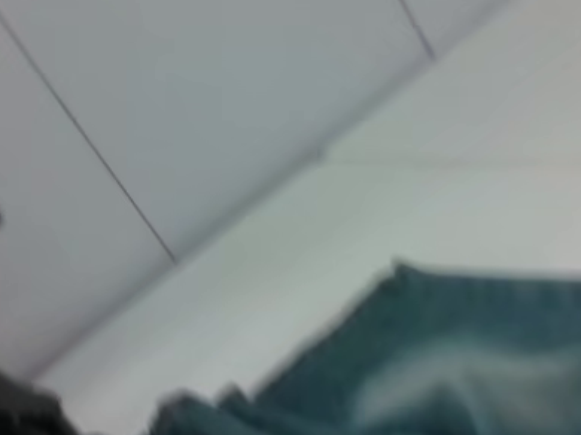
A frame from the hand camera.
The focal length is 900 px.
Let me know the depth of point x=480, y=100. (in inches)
~32.7 inches
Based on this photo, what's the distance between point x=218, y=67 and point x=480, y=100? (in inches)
~10.6 inches
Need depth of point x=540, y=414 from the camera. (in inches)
~17.0 inches
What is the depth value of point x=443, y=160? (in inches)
~30.1 inches
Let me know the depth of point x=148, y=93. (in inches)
~35.4 inches
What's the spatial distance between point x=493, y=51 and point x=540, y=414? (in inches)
~22.1 inches
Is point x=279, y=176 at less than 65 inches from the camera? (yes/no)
yes
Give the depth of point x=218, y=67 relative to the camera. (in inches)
~36.5 inches
